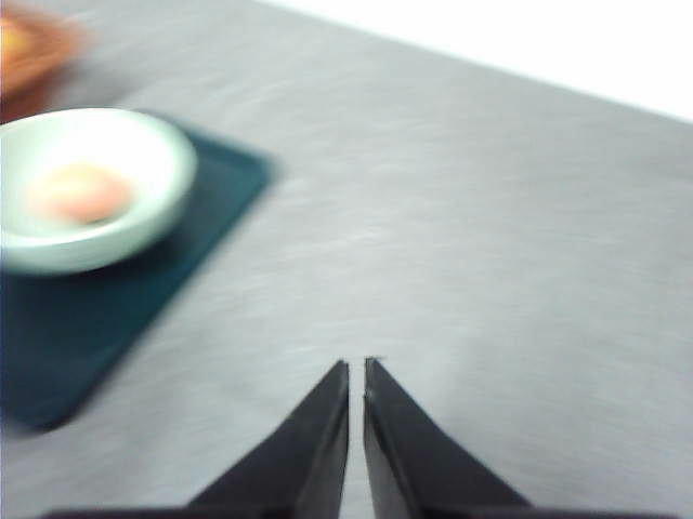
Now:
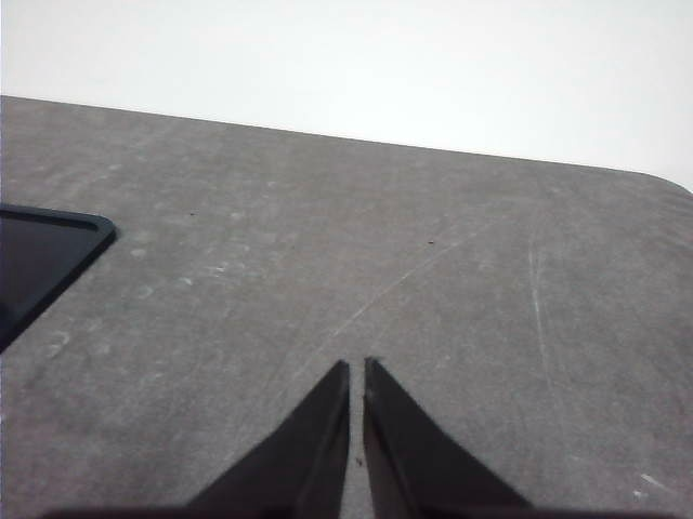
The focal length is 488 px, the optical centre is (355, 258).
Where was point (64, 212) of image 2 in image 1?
[229, 145]
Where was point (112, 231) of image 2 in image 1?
[272, 172]
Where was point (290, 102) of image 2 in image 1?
[455, 21]
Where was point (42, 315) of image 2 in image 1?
[211, 261]
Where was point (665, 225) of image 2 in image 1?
out of view
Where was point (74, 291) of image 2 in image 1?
[237, 239]
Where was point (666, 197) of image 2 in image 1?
out of view
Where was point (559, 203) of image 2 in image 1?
out of view
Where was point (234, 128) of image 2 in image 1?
[389, 43]
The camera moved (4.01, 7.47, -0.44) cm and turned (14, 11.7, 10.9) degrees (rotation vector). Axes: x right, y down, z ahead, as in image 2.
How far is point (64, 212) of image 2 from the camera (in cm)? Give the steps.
Match in image 1: (229, 145)
Lens distortion: small
Corrected for the turn = (229, 145) rotated by (-14, -11.7, -10.9) degrees = (110, 299)
Shift in y = 299 - 212 = 87 px
Pixels from centre = 299 - 258 = 41 px
Depth = (focal length · move down - pixels from centre · move ahead) / shift = (488 · 7.47 - 41 · (-0.44)) / 87 = (3645.36 - (-18.04)) / 87 = 3663.4 / 87 = 42.1 cm
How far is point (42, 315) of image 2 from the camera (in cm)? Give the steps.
Match in image 1: (211, 261)
Lens distortion: small
Corrected for the turn = (211, 261) rotated by (-14, -11.7, -10.9) degrees = (101, 430)
Shift in y = 430 - 315 = 115 px
Pixels from centre = 430 - 258 = 172 px
Depth = (focal length · move down - pixels from centre · move ahead) / shift = (488 · 7.47 - 172 · (-0.44)) / 115 = (3645.36 - (-75.68)) / 115 = 3721.04 / 115 = 32.4 cm
